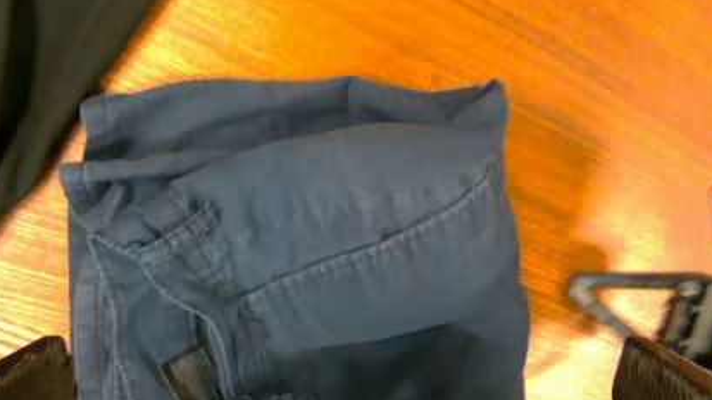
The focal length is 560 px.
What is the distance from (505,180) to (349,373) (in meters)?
0.160

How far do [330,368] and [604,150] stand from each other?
9.65 inches

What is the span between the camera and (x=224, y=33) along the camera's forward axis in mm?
306

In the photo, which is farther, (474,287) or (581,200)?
(581,200)

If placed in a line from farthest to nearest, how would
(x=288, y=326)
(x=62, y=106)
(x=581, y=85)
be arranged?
(x=581, y=85)
(x=288, y=326)
(x=62, y=106)

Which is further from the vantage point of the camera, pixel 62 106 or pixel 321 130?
pixel 321 130

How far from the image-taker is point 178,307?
0.960ft

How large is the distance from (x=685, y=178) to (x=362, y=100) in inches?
10.79

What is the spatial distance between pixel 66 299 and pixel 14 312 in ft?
0.079

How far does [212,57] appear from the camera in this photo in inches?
11.98

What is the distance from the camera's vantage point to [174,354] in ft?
0.967

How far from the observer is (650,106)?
413 mm

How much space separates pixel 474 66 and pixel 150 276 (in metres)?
0.233

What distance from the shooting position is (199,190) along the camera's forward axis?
0.934 feet

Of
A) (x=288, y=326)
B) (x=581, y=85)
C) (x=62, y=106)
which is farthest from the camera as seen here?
(x=581, y=85)

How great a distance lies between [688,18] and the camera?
1.381ft

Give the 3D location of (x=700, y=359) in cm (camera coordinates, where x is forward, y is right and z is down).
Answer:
(31.4, 19.0, 8.8)

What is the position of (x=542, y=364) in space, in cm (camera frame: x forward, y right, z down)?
(39.3, 12.8, 11.3)

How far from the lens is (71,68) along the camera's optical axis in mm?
275

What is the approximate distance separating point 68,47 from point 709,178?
1.495 ft

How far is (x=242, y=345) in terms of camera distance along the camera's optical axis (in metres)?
0.303

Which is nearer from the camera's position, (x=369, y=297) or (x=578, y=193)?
(x=369, y=297)

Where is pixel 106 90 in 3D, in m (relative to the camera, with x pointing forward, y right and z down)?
(0.287, -0.130, -0.057)
